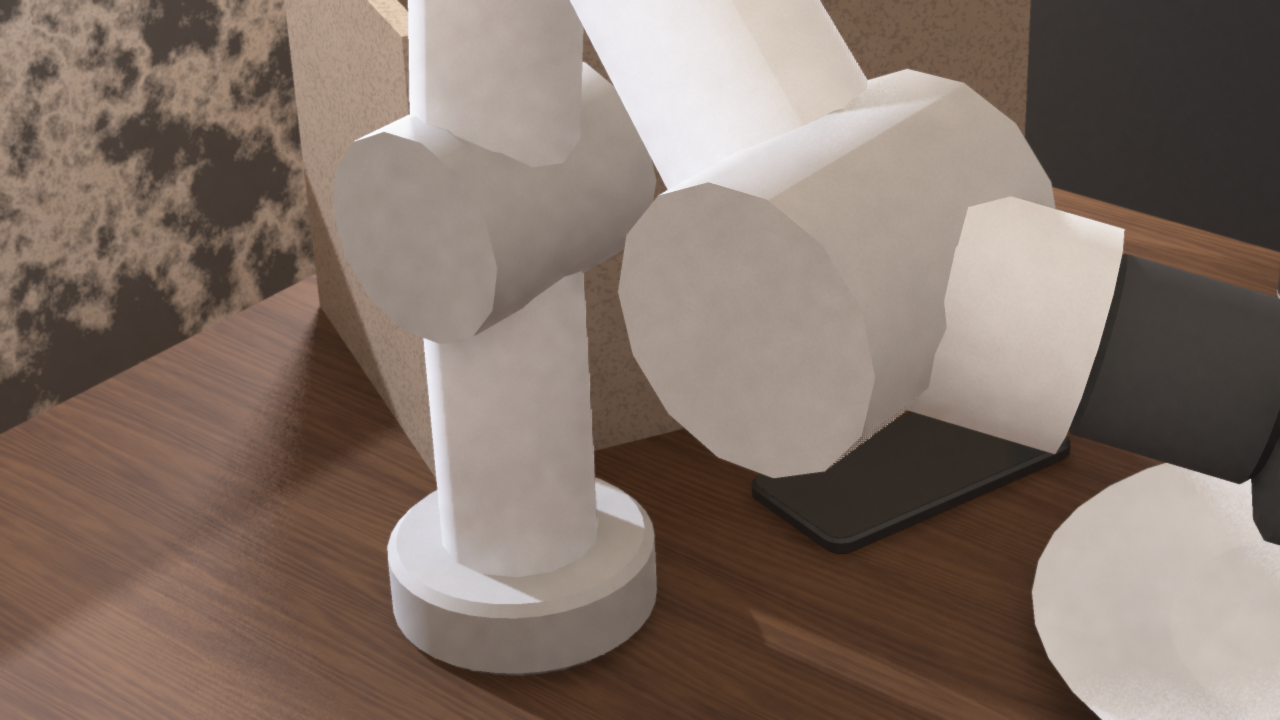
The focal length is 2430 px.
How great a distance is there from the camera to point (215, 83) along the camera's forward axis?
142.3cm

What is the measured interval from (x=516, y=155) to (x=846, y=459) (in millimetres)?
280

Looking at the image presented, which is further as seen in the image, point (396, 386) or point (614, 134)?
point (396, 386)

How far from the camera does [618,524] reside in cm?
101.2

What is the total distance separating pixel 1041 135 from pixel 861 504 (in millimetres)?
727

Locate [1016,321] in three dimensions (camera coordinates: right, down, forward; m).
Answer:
(0.099, -0.010, 0.636)

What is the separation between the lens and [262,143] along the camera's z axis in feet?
4.812

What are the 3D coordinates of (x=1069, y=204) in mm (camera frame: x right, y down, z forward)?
(237, -86, 1341)

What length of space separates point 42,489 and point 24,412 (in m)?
0.276

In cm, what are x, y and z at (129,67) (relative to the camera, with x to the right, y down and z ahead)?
(-28.8, -16.5, 137.0)

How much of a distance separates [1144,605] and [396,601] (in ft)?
1.008

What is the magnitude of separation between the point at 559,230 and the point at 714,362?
25.9cm

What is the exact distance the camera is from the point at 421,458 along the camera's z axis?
1.131 metres

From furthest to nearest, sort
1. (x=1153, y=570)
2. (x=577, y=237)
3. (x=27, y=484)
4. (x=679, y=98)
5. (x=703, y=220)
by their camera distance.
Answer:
(x=27, y=484), (x=1153, y=570), (x=577, y=237), (x=679, y=98), (x=703, y=220)

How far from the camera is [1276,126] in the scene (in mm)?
1605

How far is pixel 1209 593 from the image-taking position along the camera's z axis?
100.6 centimetres

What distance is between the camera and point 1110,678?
3.097 ft

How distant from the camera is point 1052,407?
2.109 feet

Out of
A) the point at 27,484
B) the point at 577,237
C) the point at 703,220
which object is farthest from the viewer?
the point at 27,484

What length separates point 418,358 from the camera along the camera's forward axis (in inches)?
43.14

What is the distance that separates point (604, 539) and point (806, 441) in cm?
36.9

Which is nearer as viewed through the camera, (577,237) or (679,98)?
(679,98)
